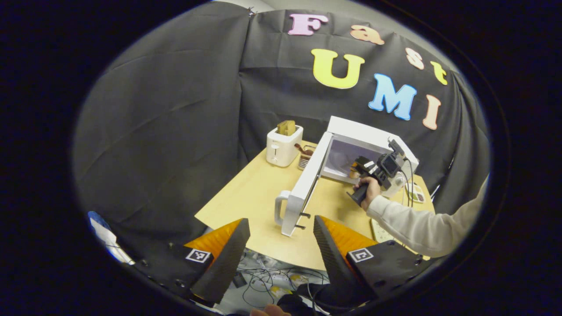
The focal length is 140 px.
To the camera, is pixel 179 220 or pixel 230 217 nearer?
pixel 230 217

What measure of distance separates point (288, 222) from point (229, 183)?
0.37 meters

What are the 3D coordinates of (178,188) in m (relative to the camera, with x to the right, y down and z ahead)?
(-0.633, 0.192, 0.681)

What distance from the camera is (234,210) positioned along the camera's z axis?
0.48 metres

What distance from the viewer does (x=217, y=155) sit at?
92.6 cm

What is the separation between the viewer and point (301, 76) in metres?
0.78

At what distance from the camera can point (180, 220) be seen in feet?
2.34

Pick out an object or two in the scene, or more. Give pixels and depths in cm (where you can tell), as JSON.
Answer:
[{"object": "floor", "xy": [272, 281]}, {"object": "small rack", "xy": [304, 158], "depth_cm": 68.7}, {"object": "white microwave oven", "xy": [369, 136], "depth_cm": 53.8}, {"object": "wooden table", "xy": [250, 197], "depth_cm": 53.9}, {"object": "white toaster", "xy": [284, 145], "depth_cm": 64.7}]

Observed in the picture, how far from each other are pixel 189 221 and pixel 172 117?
2.710ft

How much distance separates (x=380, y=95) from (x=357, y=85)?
19.2 cm

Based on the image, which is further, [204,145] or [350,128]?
[204,145]

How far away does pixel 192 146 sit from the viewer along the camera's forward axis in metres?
0.71

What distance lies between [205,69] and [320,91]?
75.4 cm

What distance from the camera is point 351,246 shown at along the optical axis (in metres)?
0.08

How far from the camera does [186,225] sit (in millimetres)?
763

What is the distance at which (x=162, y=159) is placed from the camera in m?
0.54

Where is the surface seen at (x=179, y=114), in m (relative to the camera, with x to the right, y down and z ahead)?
(-0.539, -0.278, 0.556)
